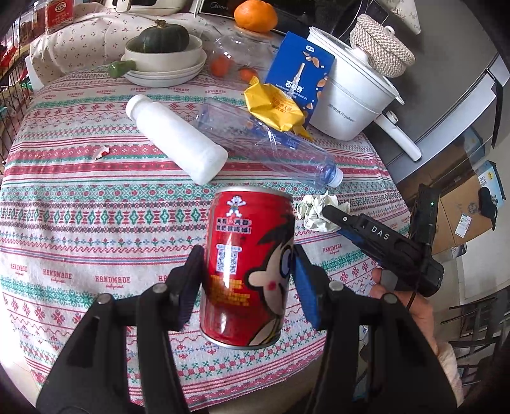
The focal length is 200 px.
The 3D distance between the blue box @ (299, 73) and the patterned tablecloth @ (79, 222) comes to 35.8cm.
Measured across, the red drink can comes to 4.4cm.
Of the two, the white Royalstar cooker and the yellow wrapper, the one nearest the camera is the yellow wrapper.
